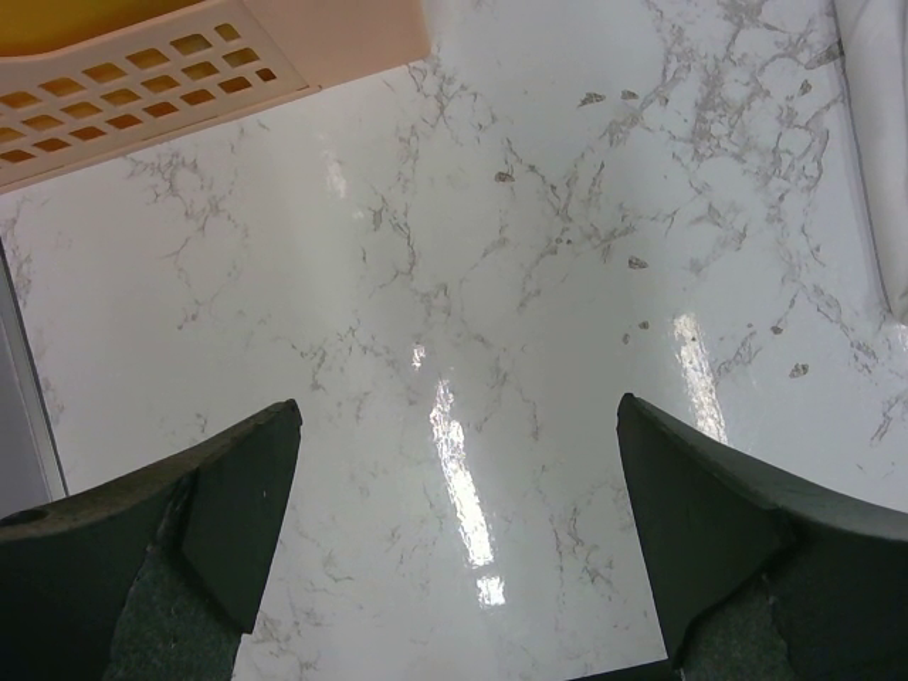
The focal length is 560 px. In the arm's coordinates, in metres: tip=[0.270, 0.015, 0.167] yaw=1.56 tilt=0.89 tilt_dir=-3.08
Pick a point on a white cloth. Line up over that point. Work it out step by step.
White cloth: at (871, 24)
Spot straight below the gripper: (484, 379)
Error right in the picture ≈ 0.199 m
Error up in the picture ≈ 0.179 m
Picture right, in the arm's axes = (cos(yaw), sin(yaw)) = (cos(1.56), sin(1.56)) = (0.011, 1.000)
Picture up, in the arm's axes = (-sin(yaw), cos(yaw)) = (-1.000, 0.011)
Move = error right · picture right + error up · picture up = 0.199 · (0.011, 1.000) + 0.179 · (-1.000, 0.011) = (-0.177, 0.201) m
New position = tip + move = (0.270, 0.015) + (-0.177, 0.201) = (0.093, 0.216) m
Length of the move = √((-0.177)² + 0.201²) = 0.268 m
Lined up before the move (within 0.02 m)? 0.268 ≥ 0.02, so no
